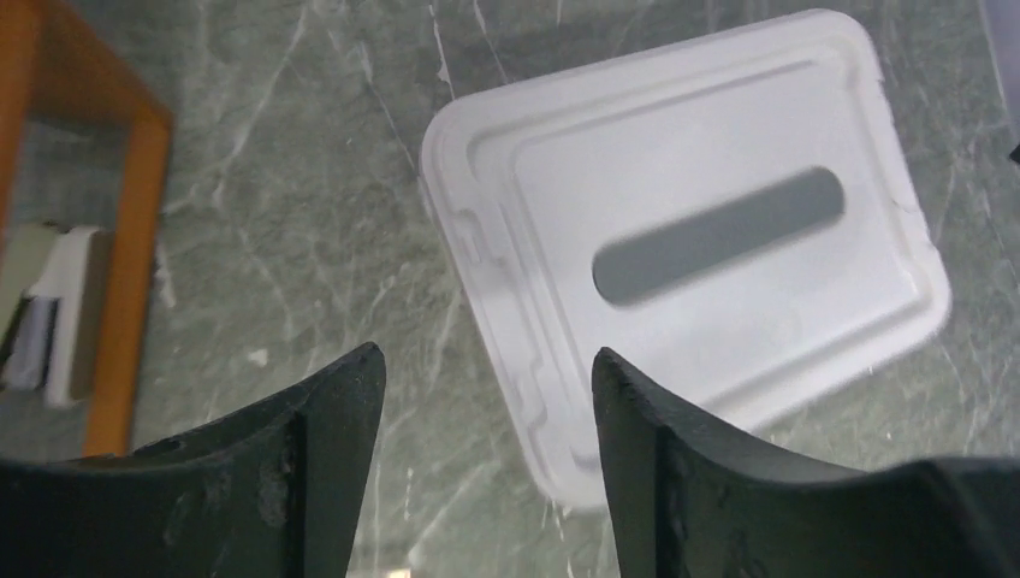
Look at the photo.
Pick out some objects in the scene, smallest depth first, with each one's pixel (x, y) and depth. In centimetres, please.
- orange wooden box: [53, 64], 24.5 cm
- white plastic tray: [526, 183], 25.2 cm

